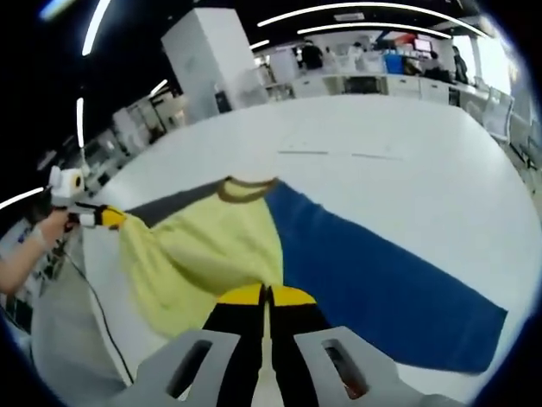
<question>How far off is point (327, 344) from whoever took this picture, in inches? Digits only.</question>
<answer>2.0</answer>
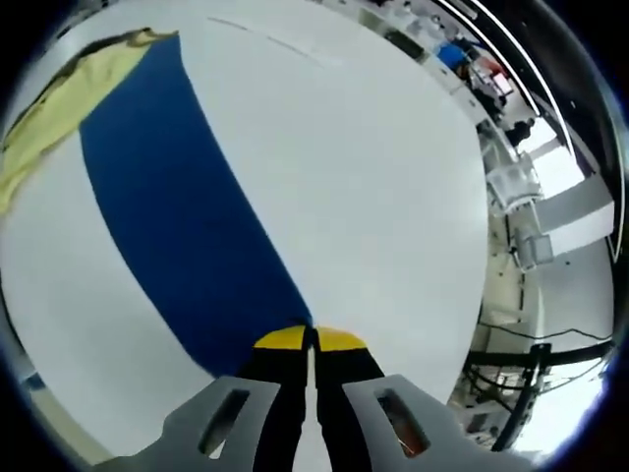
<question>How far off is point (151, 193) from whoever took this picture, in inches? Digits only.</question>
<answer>4.7</answer>
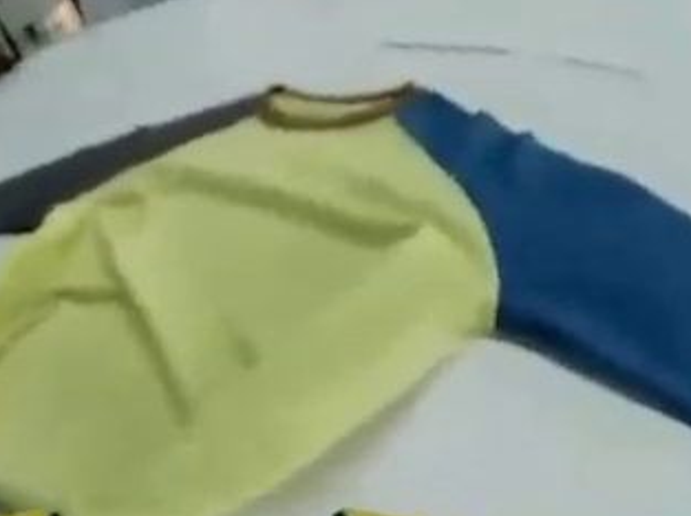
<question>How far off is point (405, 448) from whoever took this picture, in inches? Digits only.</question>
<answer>6.4</answer>
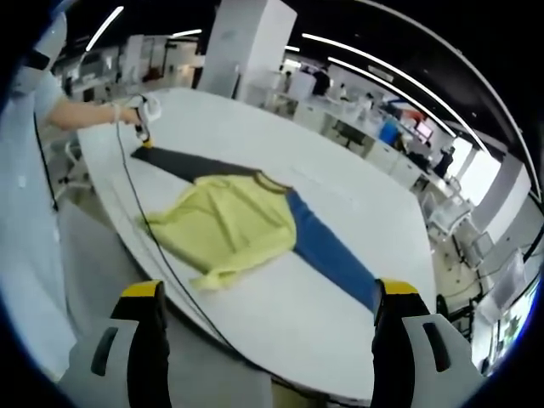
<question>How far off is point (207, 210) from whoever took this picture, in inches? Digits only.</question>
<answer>16.4</answer>
